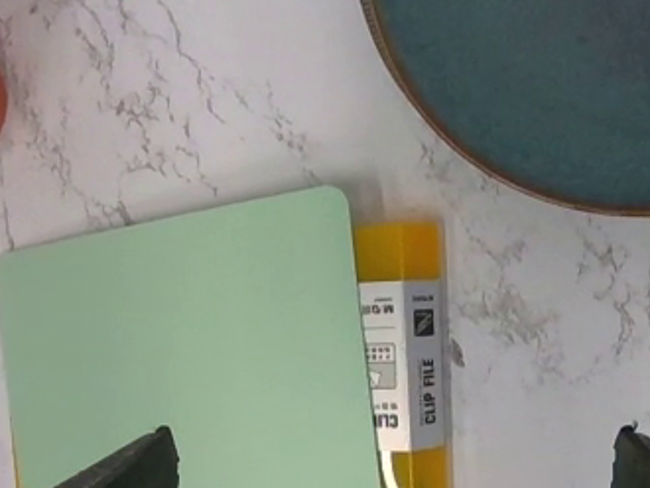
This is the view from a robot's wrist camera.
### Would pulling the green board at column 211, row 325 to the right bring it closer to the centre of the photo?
Yes

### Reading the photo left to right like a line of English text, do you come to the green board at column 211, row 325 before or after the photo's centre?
Before

